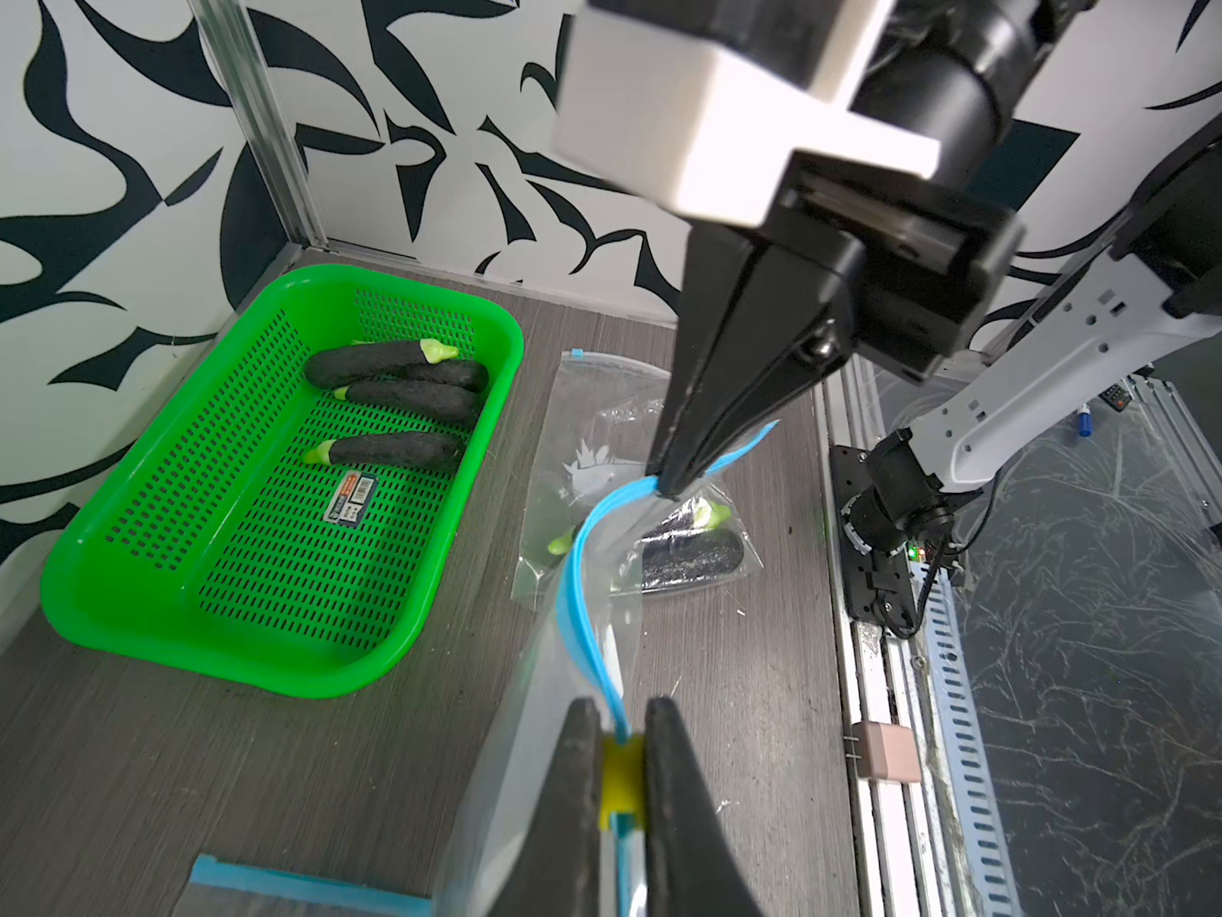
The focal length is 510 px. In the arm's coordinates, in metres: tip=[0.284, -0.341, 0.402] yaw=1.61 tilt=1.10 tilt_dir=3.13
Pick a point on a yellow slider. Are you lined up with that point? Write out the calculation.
Yellow slider: at (622, 775)
Where the gripper would land if lowered straight down: (614, 731)
Offset right in the picture ≈ 0.001 m
Offset up in the picture ≈ -0.008 m
Picture right, in the arm's axes = (cos(yaw), sin(yaw)) = (cos(1.61), sin(1.61)) = (-0.039, 0.999)
Picture up, in the arm's axes = (-sin(yaw), cos(yaw)) = (-0.999, -0.039)
Move = offset right × picture right + offset up × picture up = 0.001 × (-0.039, 0.999) + (-0.008) × (-0.999, -0.039) = (0.008, 0.001) m
Goal = tip + move = (0.284, -0.341) + (0.008, 0.001) = (0.292, -0.340) m
Distance to move = √(0.008² + 0.001²) = 0.008 m
Lined up (within 0.02 m)? 0.008 < 0.02, so yes
